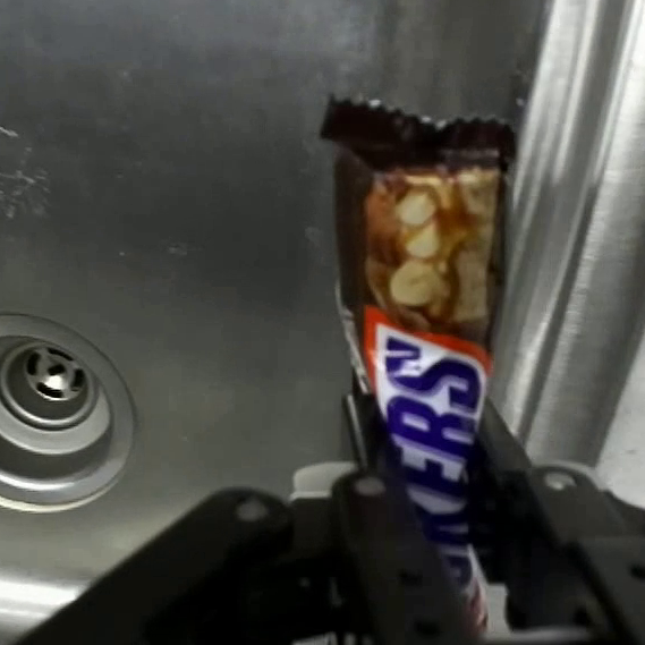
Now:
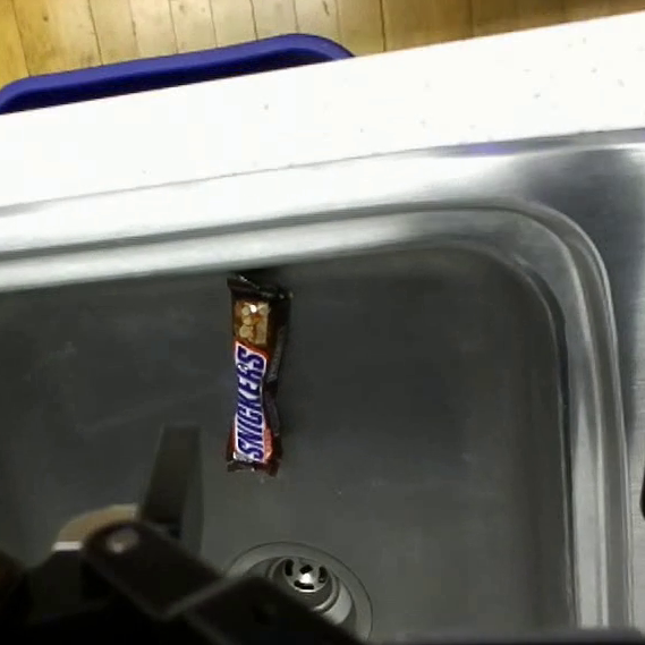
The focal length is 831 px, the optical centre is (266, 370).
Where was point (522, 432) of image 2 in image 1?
hidden
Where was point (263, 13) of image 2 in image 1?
out of view
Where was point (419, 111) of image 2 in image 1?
out of view
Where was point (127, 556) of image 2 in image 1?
on the gripper
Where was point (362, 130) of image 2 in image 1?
out of view
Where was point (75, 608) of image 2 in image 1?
on the gripper
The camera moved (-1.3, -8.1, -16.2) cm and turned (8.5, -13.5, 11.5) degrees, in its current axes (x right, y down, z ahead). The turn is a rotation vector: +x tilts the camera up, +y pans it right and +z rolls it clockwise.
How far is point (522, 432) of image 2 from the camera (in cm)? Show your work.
Match in image 1: hidden, so can't triangulate
Depth by eye ~ 41.5 cm
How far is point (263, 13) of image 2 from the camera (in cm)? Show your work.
Match in image 1: out of view, so can't triangulate
Depth by eye ~ 112.4 cm
